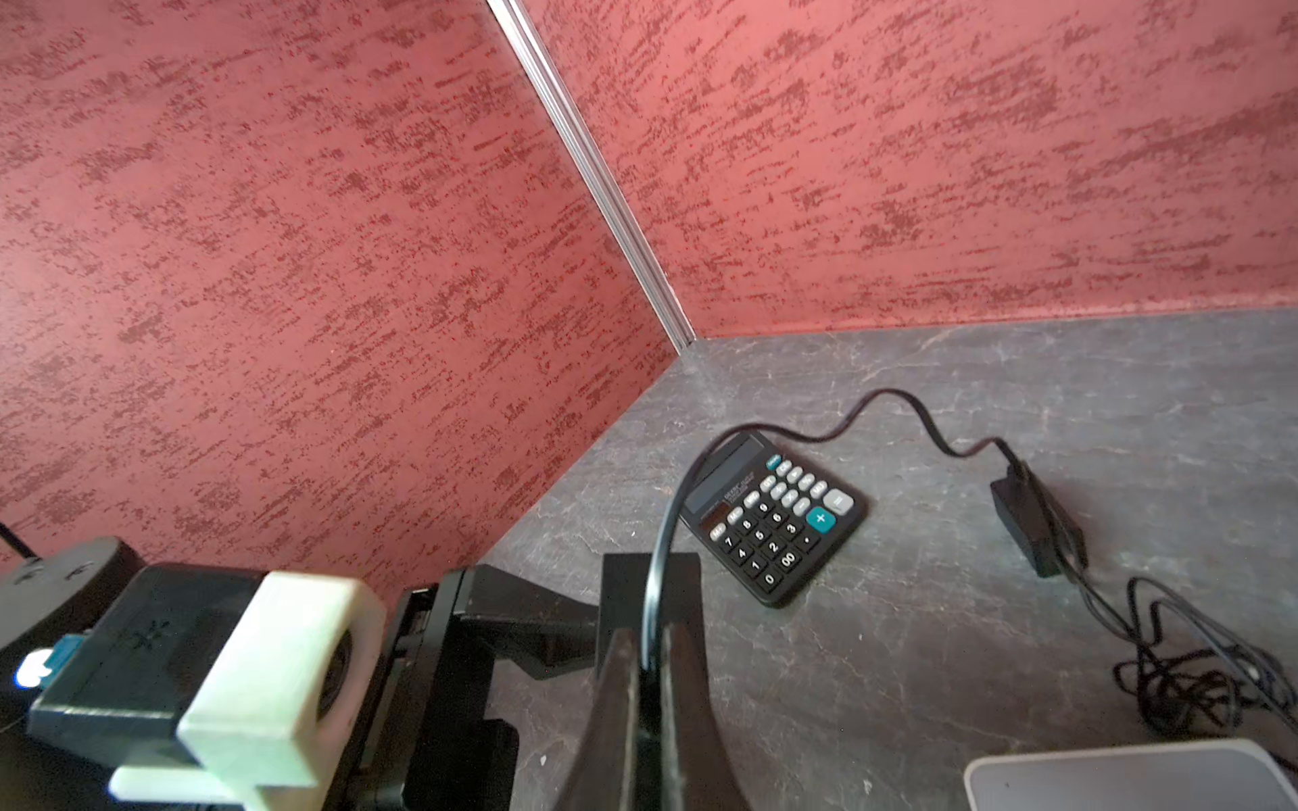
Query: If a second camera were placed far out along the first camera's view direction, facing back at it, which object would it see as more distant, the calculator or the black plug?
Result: the black plug
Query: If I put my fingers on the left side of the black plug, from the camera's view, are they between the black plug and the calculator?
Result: yes
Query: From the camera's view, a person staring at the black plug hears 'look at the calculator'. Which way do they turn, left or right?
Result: left
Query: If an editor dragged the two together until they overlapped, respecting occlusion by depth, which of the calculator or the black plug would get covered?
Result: the calculator
